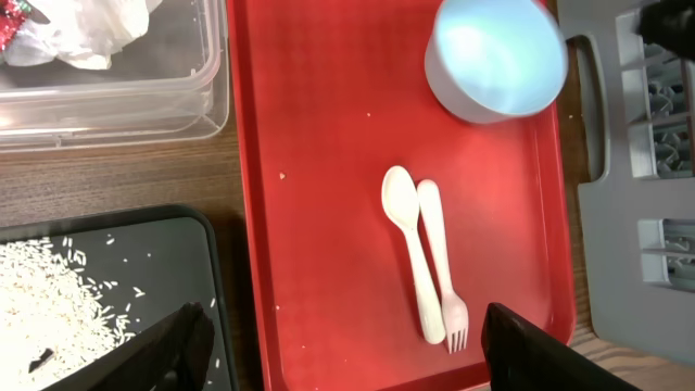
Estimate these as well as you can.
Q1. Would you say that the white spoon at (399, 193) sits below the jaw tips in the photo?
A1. No.

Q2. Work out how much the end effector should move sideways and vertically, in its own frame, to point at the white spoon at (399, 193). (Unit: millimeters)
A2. 43 millimeters to the right / 56 millimeters down.

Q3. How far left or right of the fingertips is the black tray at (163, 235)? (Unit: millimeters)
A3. 134 millimeters to the left.

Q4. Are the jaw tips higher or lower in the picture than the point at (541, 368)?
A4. Higher.

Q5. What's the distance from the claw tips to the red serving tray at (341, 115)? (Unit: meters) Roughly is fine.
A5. Around 0.22 meters.

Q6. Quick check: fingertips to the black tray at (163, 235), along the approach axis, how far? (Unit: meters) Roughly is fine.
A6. Around 0.15 meters.

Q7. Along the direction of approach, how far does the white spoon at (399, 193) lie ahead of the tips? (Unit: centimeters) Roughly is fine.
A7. Around 20 centimeters.

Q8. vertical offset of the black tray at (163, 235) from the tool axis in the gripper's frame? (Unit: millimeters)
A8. 65 millimeters down.

